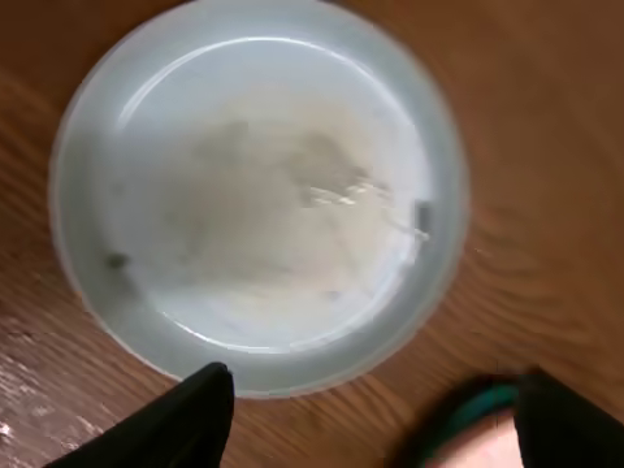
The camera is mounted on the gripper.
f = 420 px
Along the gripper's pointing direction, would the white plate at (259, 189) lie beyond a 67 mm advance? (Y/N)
Y.
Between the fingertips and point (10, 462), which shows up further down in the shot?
Point (10, 462).
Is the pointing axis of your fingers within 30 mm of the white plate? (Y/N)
N.
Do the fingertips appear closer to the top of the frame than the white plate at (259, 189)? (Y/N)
N.
